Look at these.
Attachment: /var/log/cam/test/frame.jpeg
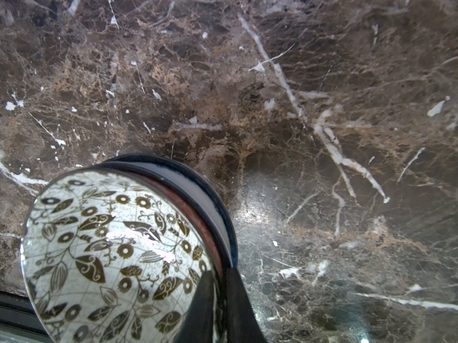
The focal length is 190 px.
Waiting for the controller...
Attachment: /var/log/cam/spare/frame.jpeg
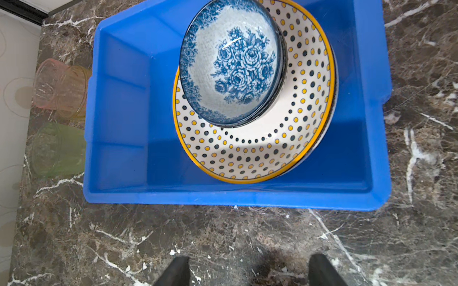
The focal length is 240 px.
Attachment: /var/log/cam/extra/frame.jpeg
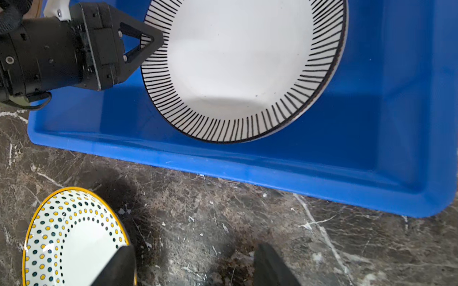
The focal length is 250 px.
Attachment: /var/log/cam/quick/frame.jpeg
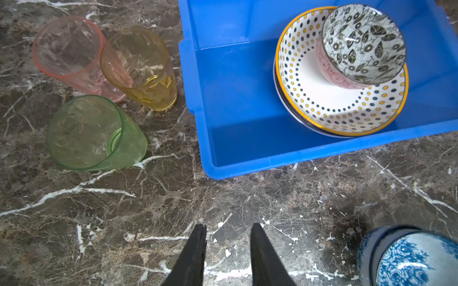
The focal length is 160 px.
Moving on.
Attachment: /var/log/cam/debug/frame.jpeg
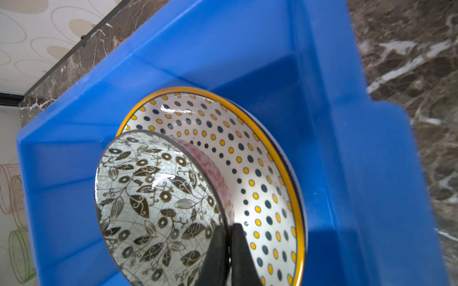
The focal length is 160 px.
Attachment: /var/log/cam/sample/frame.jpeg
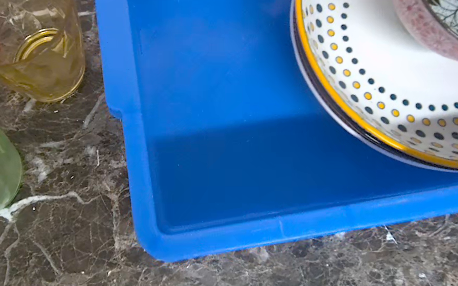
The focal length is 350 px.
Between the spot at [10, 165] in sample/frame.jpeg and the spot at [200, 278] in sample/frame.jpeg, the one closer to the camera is the spot at [10, 165] in sample/frame.jpeg.
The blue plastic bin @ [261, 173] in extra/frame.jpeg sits 0.17 meters from the camera.
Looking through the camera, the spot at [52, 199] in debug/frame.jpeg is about 0.22 meters away.
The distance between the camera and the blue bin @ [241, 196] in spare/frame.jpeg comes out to 0.22 meters.
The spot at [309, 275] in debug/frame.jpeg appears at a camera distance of 0.15 meters.
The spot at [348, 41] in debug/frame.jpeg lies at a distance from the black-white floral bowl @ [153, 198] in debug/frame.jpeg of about 0.17 meters.
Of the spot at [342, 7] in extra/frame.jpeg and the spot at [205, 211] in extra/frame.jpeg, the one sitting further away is the spot at [205, 211] in extra/frame.jpeg.
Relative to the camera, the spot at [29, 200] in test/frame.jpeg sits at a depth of 0.20 meters.
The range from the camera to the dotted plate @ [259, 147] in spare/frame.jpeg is 0.28 meters.
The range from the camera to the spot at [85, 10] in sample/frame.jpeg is 0.30 meters.
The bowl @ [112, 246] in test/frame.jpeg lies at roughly 0.14 meters from the camera.
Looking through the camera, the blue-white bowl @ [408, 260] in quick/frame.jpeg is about 0.22 meters away.
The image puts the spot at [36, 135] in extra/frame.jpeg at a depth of 0.25 meters.
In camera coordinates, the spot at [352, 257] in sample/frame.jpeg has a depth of 0.29 meters.
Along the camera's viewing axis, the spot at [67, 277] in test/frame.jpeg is 0.12 meters out.
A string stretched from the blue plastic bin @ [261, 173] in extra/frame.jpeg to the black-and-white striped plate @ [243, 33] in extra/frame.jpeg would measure 0.14 meters.
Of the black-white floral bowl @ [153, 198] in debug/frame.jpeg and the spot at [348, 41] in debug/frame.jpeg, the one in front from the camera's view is the spot at [348, 41] in debug/frame.jpeg.
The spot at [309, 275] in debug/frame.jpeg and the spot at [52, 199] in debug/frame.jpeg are 0.33 meters apart.
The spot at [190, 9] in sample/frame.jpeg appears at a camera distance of 0.31 meters.
